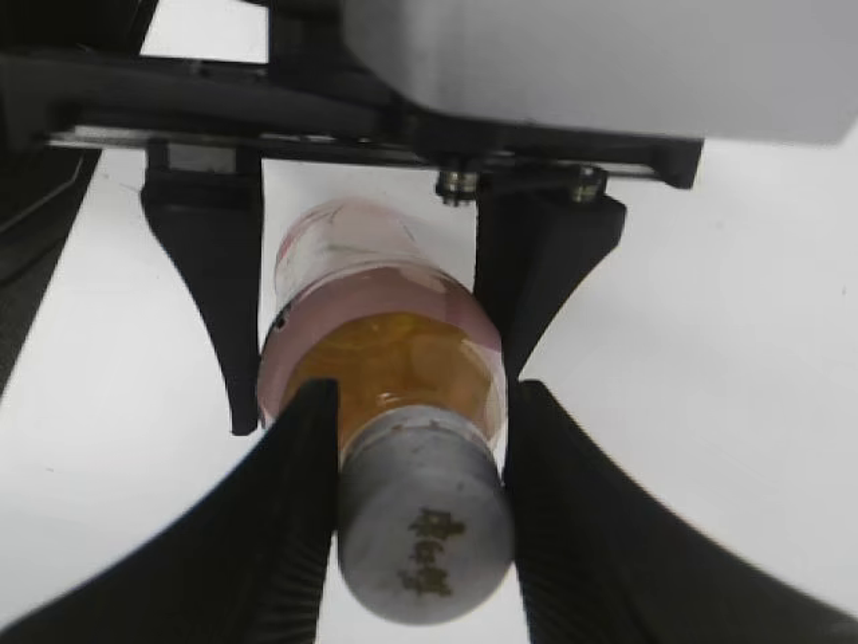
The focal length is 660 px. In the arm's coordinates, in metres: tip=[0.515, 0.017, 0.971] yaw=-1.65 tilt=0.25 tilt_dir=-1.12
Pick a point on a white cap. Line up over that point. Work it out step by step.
White cap: at (426, 544)
Spot straight below the gripper: (425, 436)
Offset right in the picture ≈ -0.006 m
Offset up in the picture ≈ -0.003 m
Picture right, in the arm's axes = (cos(yaw), sin(yaw)) = (cos(-1.65), sin(-1.65)) = (-0.079, -0.997)
Picture up, in the arm's axes = (-sin(yaw), cos(yaw)) = (0.997, -0.079)
Move = offset right × picture right + offset up × picture up = -0.006 × (-0.079, -0.997) + (-0.003) × (0.997, -0.079) = (-0.003, 0.006) m
New position = tip + move = (0.515, 0.017) + (-0.003, 0.006) = (0.512, 0.023) m
Length of the move = √((-0.003)² + 0.006²) = 0.007 m
Already lined up (within 0.02 m)? 0.007 < 0.02, so yes
